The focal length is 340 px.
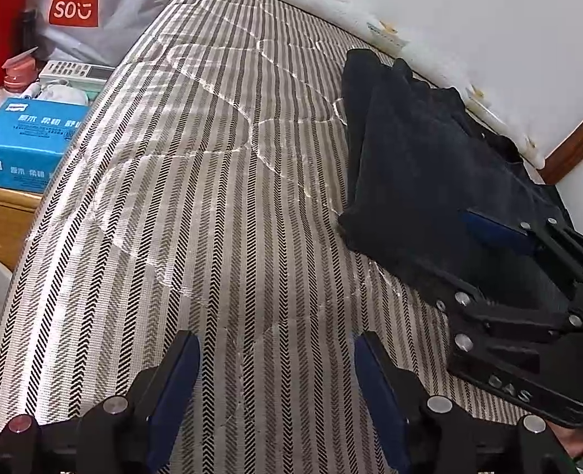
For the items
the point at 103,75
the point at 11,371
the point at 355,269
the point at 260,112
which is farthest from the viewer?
the point at 103,75

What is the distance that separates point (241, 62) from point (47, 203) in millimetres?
199

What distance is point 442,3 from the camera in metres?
0.46

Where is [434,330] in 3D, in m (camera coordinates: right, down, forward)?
(0.088, 0.056, 0.193)

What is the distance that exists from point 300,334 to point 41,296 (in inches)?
4.25

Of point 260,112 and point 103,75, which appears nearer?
point 260,112

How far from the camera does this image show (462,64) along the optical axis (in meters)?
0.54

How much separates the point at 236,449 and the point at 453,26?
674mm

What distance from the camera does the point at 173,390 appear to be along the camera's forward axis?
0.270 feet

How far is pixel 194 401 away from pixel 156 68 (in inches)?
8.11

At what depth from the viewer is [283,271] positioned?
0.527ft

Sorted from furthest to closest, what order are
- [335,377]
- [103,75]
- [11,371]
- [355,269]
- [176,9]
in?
1. [103,75]
2. [176,9]
3. [355,269]
4. [335,377]
5. [11,371]

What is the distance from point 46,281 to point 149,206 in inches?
2.25

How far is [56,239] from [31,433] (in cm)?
8.3

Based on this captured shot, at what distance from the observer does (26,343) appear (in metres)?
0.09

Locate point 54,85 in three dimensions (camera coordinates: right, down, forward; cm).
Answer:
(-30.5, -20.2, 33.7)

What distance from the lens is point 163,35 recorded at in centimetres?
23.4

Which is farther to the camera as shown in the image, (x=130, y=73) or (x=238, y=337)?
(x=130, y=73)

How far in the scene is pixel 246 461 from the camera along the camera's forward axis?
10.6cm

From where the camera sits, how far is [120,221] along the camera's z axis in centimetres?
13.2

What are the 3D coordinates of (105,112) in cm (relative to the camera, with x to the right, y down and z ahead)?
(-10.2, -7.0, 16.2)

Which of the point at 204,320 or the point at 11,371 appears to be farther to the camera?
the point at 204,320

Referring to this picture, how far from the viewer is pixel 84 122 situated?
0.15 meters
